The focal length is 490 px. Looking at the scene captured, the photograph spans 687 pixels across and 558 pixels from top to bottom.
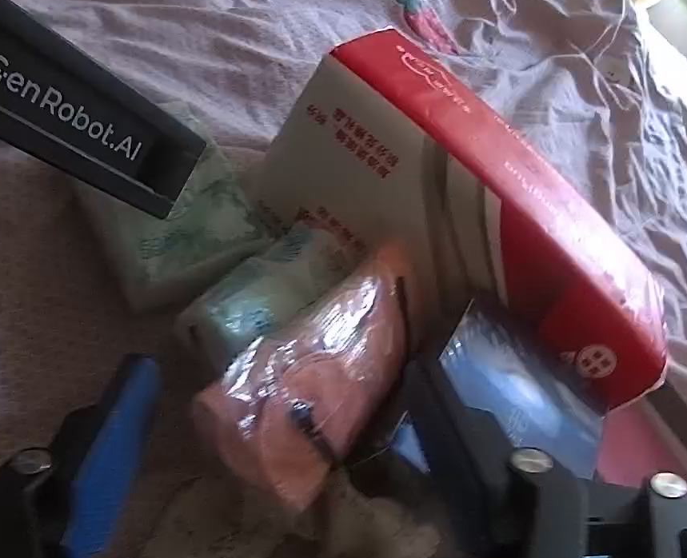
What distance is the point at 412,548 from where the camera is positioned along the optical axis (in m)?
0.124

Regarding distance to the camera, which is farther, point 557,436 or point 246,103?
point 246,103

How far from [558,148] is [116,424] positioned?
38.5 centimetres

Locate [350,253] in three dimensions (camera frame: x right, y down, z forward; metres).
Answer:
(0.003, -0.010, 0.186)

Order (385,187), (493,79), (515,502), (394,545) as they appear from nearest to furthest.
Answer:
(515,502) → (394,545) → (385,187) → (493,79)

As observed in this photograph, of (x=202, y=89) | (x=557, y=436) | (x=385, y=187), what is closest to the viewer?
(x=557, y=436)

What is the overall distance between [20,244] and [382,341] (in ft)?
0.431

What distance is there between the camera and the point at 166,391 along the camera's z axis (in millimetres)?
159

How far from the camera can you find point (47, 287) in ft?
0.496

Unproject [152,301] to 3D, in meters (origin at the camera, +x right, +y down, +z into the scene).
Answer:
(-0.064, 0.008, 0.157)

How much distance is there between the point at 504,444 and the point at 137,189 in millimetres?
85

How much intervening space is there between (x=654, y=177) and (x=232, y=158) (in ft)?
1.573

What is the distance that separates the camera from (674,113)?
25.34 inches

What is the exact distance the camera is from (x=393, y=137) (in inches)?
6.39

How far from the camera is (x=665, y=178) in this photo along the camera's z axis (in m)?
0.484

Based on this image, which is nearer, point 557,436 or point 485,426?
point 485,426

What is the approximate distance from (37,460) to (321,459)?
0.230 ft

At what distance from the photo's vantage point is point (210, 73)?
0.774 ft

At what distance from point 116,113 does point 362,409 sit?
0.097 meters

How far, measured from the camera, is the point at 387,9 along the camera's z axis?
36.7 centimetres

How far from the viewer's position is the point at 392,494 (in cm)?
12.9

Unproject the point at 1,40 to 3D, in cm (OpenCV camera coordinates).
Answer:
(-5.0, -3.4, 5.3)

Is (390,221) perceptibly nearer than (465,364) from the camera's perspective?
No
